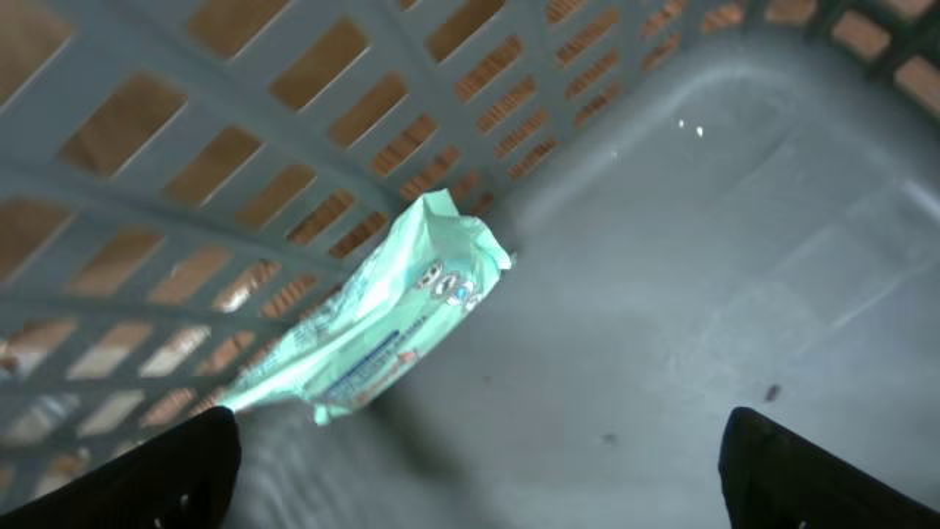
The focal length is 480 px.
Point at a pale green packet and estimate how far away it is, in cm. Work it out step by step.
Position in the image: (375, 331)
Opposite edges: (299, 399), (479, 219)
Size in pixels = √((479 - 299)² + (399 - 219)²) = 255 px
Physical size ≈ 10.9 cm
Distance from the camera = focal length × physical size / size in pixels = 480 × 10.9 / 255 = 20.5 cm
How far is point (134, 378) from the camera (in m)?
0.17
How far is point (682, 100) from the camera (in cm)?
22.4
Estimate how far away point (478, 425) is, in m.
0.23
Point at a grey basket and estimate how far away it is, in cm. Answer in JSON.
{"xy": [735, 265], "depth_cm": 21.1}
